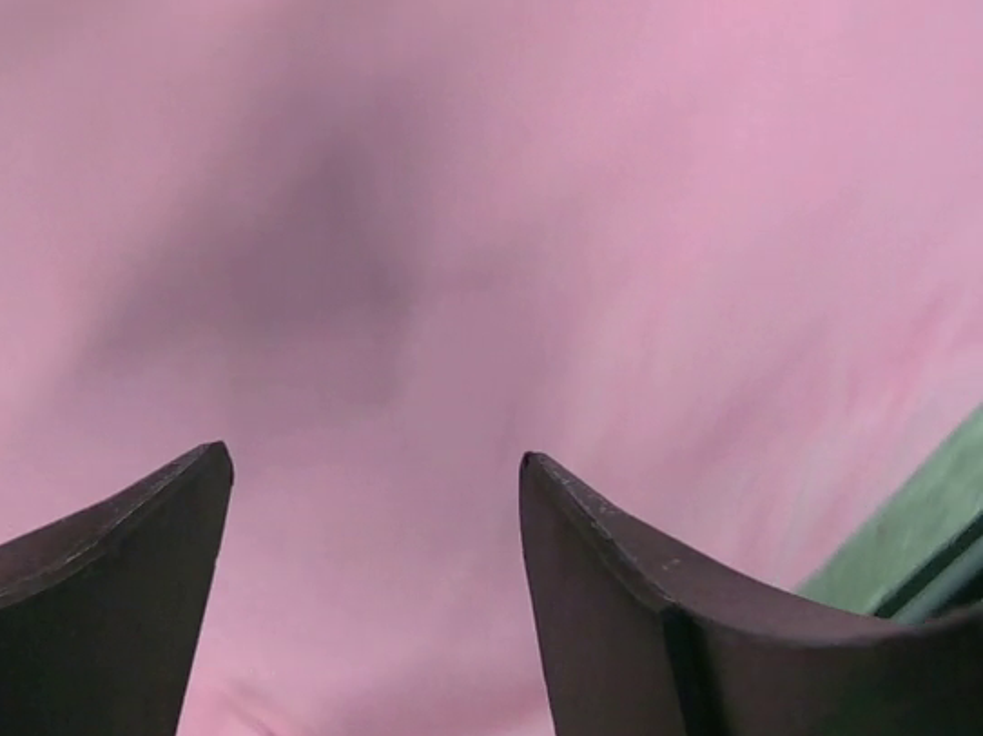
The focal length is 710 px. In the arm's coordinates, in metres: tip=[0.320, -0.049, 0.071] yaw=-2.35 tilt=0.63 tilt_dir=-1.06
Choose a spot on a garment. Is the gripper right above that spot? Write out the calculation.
Garment: at (392, 218)
Where the gripper would land: (339, 386)
Error right in the image ≈ 0.014 m
Error up in the image ≈ 0.048 m
Image right, in the arm's axes = (cos(yaw), sin(yaw)) = (cos(-2.35), sin(-2.35)) = (-0.703, -0.711)
Image up, in the arm's axes = (-sin(yaw), cos(yaw)) = (0.711, -0.703)
Move = error right · image right + error up · image up = 0.014 · (-0.703, -0.711) + 0.048 · (0.711, -0.703) = (0.024, -0.044) m
Goal = tip + move = (0.320, -0.049) + (0.024, -0.044) = (0.344, -0.093) m
Length of the move = √(0.024² + (-0.044)²) = 0.050 m
Lined up (within 0.02 m)? 0.050 ≥ 0.02, so no
